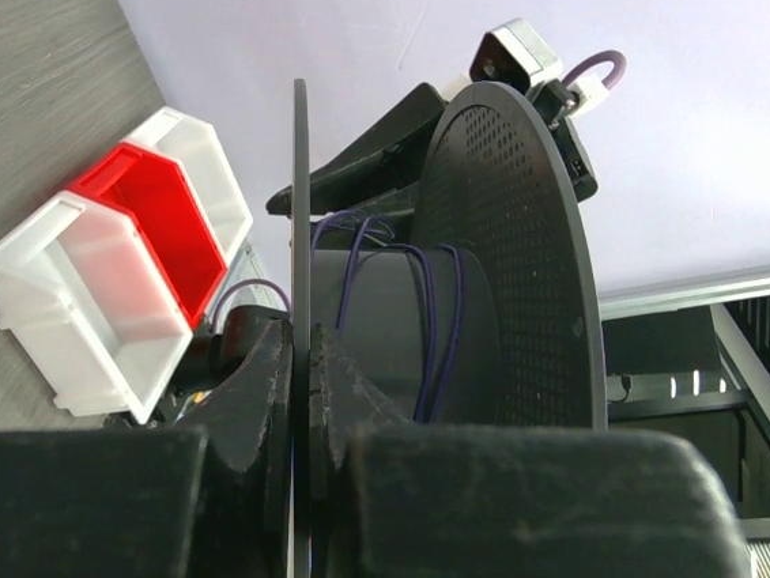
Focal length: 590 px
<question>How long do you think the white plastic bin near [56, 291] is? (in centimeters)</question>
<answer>I'd put the white plastic bin near [56, 291] at 18.9cm.</answer>
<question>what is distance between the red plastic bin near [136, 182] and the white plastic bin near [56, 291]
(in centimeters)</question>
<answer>Best guess: 23.1cm.</answer>
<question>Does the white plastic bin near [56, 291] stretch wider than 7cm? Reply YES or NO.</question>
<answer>YES</answer>
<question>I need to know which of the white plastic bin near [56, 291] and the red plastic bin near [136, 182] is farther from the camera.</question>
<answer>The red plastic bin, by depth.</answer>
